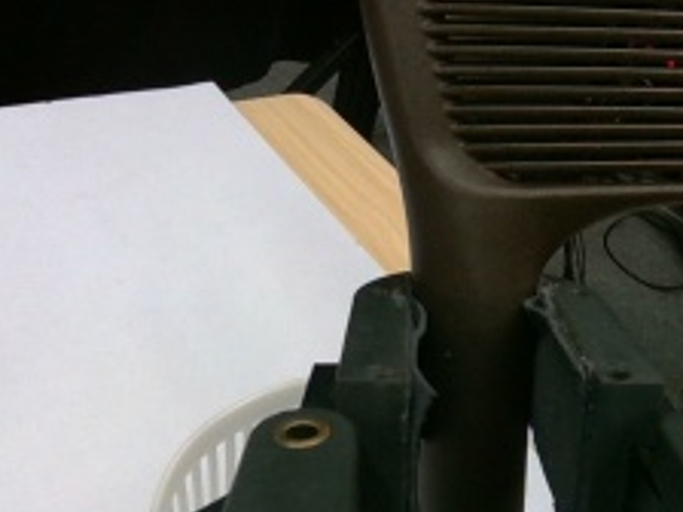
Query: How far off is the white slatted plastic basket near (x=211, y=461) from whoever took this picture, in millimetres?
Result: roughly 213 millimetres
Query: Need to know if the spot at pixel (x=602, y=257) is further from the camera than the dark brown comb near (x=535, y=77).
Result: yes
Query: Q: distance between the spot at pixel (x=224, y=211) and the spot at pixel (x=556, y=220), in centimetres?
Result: roughly 35.2 centimetres
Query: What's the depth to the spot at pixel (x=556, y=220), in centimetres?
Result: roughly 8.8 centimetres
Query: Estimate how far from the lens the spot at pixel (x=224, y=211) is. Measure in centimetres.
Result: roughly 42.5 centimetres
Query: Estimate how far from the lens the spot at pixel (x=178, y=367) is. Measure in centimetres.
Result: roughly 33.3 centimetres
